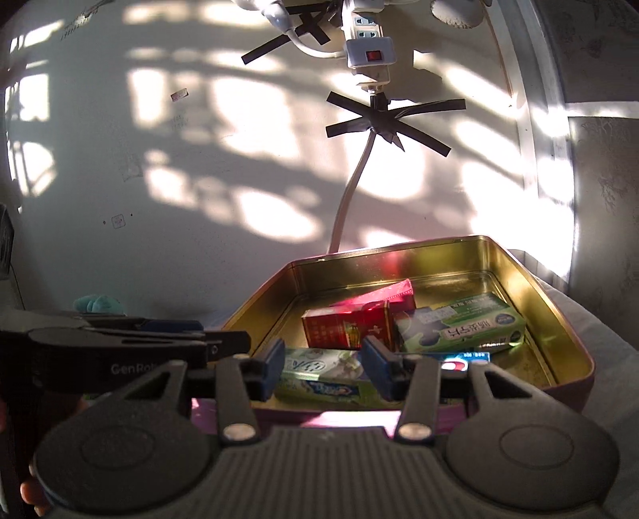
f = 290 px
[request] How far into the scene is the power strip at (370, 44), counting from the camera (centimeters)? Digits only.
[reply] 30.9
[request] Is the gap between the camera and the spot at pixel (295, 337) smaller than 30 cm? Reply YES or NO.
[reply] NO
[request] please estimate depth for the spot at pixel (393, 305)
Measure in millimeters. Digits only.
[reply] 316
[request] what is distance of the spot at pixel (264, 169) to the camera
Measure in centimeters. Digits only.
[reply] 43.9
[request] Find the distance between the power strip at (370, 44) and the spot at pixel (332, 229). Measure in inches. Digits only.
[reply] 11.6
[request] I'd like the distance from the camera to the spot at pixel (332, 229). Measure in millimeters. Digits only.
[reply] 477
